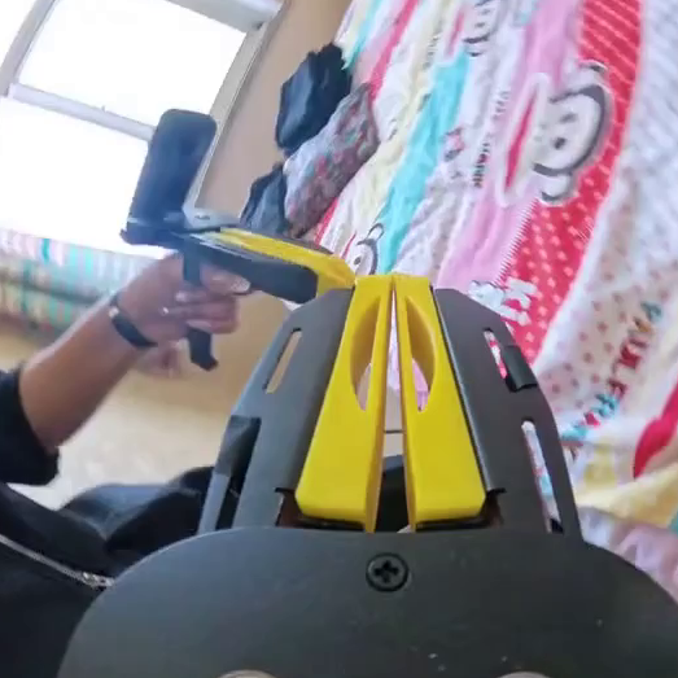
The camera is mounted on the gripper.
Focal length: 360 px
Question: Does the spot at pixel [122, 92] appear deeper in the image than the spot at pixel [280, 191]?
1. No
2. Yes
Answer: 2.

Question: I need to know if the spot at pixel [521, 230] is closer than 0.7 metres to the camera.
1. Yes
2. No
Answer: 1.

Question: Is the camera more than 0.5 metres away from the spot at pixel [97, 61]?
1. Yes
2. No
Answer: 1.

Question: What is the depth value of the spot at pixel [545, 82]?
1. 0.31 metres
2. 0.20 metres
3. 0.48 metres
Answer: 1.

Question: The spot at pixel [621, 206] — depth?
1. 0.12 metres
2. 0.22 metres
3. 0.40 metres
4. 0.73 metres
Answer: 2.

Question: Quick one: depth of the spot at pixel [121, 16]?
1. 0.55 metres
2. 2.40 metres
3. 1.15 metres
Answer: 3.

Question: Tell me how far it is between the spot at pixel [621, 206] and the spot at pixel [121, 16].
1. 2.17 metres
2. 0.40 metres
3. 1.24 metres
4. 0.71 metres
Answer: 1.

